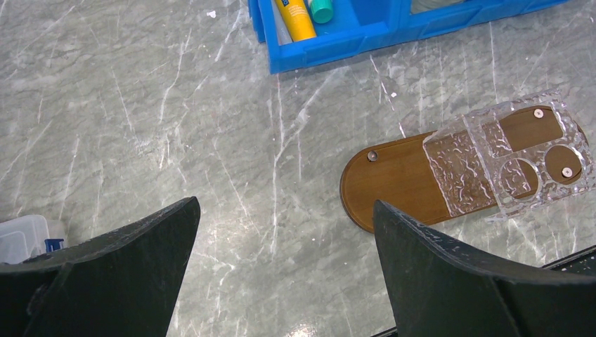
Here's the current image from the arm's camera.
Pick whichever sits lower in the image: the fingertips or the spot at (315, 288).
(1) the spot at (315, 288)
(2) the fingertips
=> 1
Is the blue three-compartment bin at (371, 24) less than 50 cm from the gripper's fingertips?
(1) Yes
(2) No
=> 1
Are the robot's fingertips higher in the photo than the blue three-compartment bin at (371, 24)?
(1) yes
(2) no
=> 2
